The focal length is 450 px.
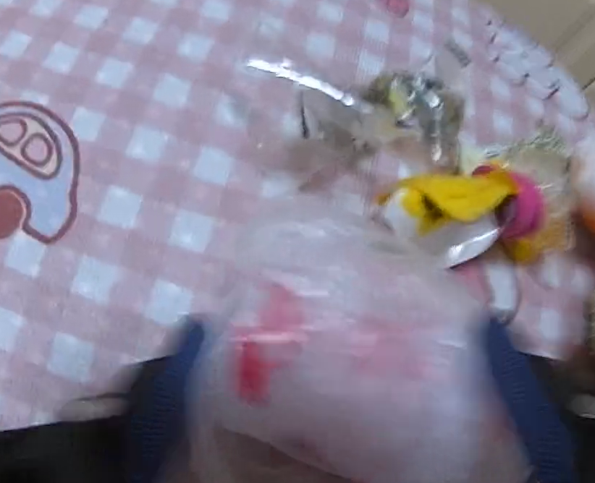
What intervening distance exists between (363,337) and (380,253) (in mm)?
26

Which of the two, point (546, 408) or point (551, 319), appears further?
point (551, 319)

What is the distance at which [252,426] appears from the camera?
0.107 m

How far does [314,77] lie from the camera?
0.559 feet

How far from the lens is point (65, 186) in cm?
12.8

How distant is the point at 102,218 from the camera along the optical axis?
0.129 metres

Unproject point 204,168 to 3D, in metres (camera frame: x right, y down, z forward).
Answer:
(-0.031, -0.024, 0.144)

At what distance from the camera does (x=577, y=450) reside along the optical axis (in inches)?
2.59

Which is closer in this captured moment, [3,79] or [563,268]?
[3,79]

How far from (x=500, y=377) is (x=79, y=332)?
11.3 cm

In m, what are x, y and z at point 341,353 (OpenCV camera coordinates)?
(0.010, 0.027, 0.105)

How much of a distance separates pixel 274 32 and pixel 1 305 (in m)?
0.147

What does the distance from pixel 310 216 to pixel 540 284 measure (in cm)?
10.7

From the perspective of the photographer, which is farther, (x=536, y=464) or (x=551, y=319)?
(x=551, y=319)

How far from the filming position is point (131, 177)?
0.136 metres

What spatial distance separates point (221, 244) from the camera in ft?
0.450

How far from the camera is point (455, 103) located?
0.158 meters

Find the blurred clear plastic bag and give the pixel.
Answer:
[340, 372]
